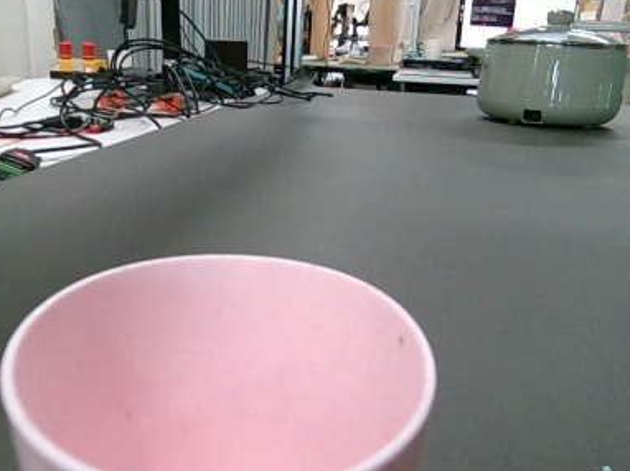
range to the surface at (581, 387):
26.3 cm
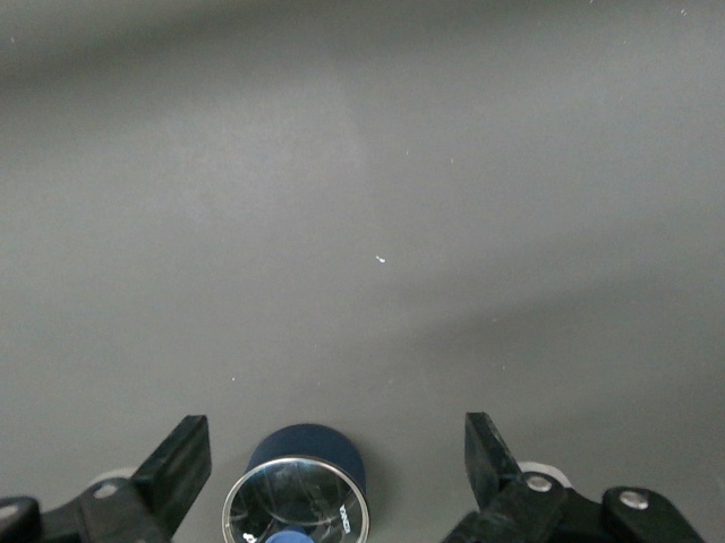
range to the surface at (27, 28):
48.5 cm
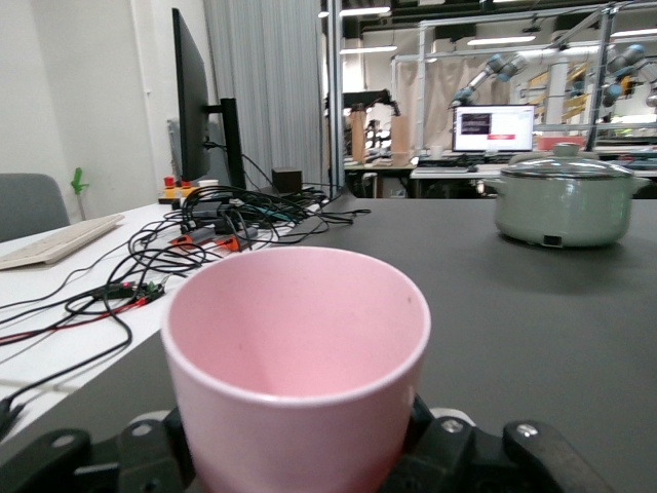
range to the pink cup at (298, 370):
14.9 cm
